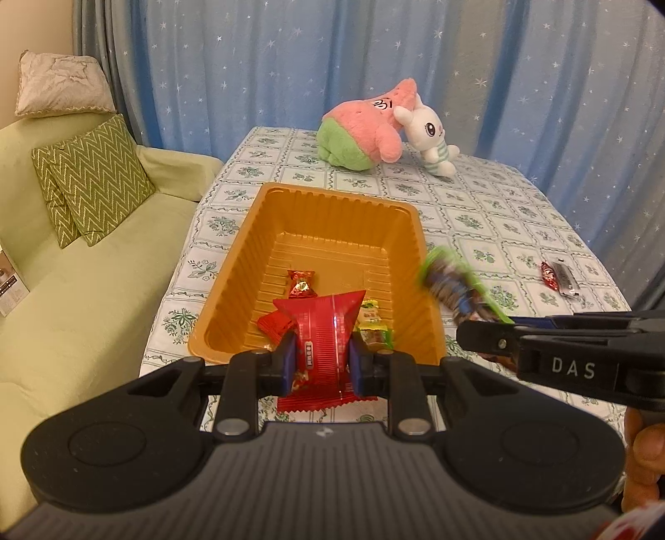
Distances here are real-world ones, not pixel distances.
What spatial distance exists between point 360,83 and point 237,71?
418mm

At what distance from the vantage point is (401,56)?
2.413ft

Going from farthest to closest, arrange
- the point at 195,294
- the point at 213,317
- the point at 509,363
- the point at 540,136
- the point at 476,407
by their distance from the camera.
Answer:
the point at 540,136 > the point at 195,294 > the point at 213,317 > the point at 509,363 > the point at 476,407

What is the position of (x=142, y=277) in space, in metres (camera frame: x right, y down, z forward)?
(-0.525, 0.041, 0.787)

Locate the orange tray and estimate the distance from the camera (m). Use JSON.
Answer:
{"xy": [332, 199], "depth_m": 0.414}

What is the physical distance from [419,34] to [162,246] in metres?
1.008

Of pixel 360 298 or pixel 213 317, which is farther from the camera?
pixel 213 317

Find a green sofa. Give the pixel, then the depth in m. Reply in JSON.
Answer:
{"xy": [83, 266], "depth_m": 0.766}

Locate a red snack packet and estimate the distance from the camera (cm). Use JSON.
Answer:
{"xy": [322, 332], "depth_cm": 14.4}

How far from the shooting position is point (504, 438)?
5.0 centimetres

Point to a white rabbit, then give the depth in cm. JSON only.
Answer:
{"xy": [430, 133], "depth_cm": 57.0}

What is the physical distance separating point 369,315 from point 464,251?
22.8 centimetres

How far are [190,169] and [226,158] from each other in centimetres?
16.8

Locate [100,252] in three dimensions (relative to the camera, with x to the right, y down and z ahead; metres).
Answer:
(-0.727, -0.034, 0.820)

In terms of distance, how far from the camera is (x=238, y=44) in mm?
806

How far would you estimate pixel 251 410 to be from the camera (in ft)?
0.218

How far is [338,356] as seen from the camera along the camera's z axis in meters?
0.138

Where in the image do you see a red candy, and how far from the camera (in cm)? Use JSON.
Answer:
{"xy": [548, 275], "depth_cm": 42.2}

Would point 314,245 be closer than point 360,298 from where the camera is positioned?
No

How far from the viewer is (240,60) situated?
0.846 meters

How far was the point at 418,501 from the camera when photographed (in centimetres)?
3.9

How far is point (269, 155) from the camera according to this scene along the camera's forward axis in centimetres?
62.7
